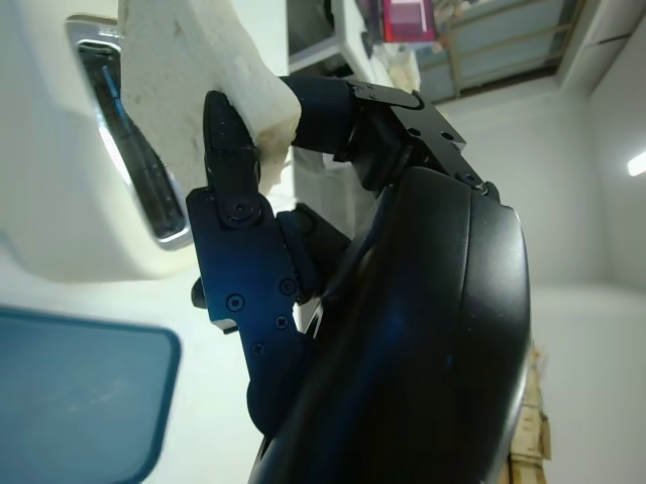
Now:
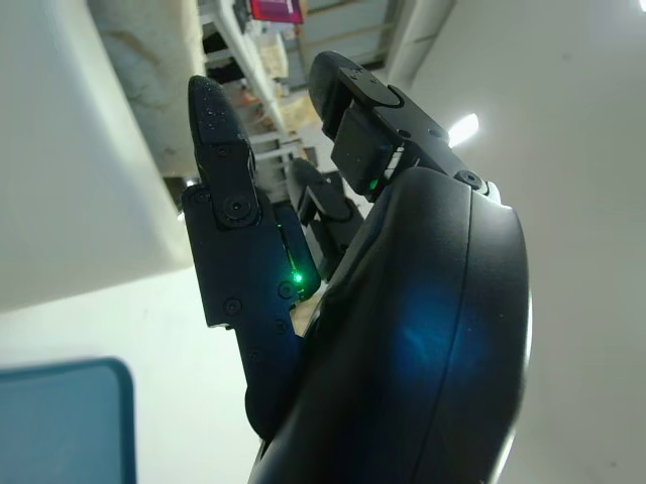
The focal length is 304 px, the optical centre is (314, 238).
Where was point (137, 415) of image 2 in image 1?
[179, 378]
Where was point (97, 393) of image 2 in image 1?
[150, 352]
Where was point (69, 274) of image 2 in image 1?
[101, 267]
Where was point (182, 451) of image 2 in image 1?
[213, 420]
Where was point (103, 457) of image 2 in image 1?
[143, 399]
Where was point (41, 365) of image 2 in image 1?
[114, 322]
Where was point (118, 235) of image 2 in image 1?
[113, 248]
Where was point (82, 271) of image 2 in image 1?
[105, 267]
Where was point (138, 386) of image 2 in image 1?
[185, 357]
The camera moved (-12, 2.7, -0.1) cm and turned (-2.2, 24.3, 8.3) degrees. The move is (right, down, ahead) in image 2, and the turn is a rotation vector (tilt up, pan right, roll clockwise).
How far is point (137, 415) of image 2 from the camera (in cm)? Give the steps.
Same point in image 1: (179, 378)
Lens distortion: small
Without the rotation = (179, 378) rotated by (2.2, -24.3, -8.3) degrees = (14, 443)
Parallax in x = 14 - 137 = -123 px
Pixels from centre = 14 - 314 = -300 px
Depth = (focal length * move right - pixels from centre * move ahead) / parallax = (304 * (-12) - (-300) * (-0.1)) / (-123) = (-3648 - 30) / (-123) = -3678 / (-123) = 29.9 cm
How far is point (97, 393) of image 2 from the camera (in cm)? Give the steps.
Same point in image 1: (150, 352)
Lens distortion: small
Without the rotation = (150, 352) rotated by (2.2, -24.3, -8.3) degrees = (-46, 426)
Parallax in x = -46 - 97 = -143 px
Pixels from centre = -46 - 314 = -360 px
Depth = (focal length * move right - pixels from centre * move ahead) / parallax = (304 * (-12) - (-360) * (-0.1)) / (-143) = (-3648 - 36) / (-143) = -3684 / (-143) = 25.8 cm
